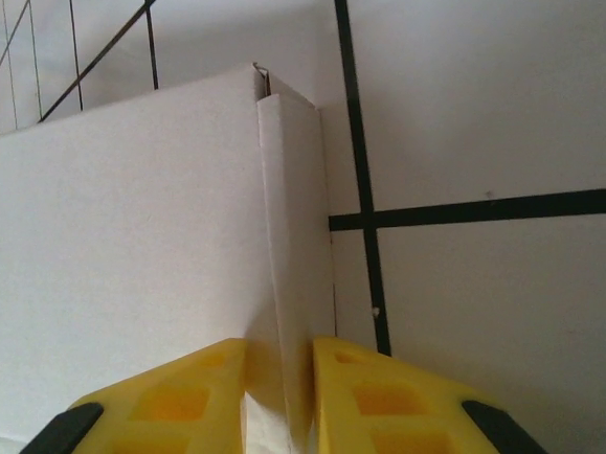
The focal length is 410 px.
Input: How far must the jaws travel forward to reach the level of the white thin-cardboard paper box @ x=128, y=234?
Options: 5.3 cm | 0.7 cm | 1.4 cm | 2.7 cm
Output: 2.7 cm
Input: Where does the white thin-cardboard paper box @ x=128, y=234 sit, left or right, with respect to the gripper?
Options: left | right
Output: left
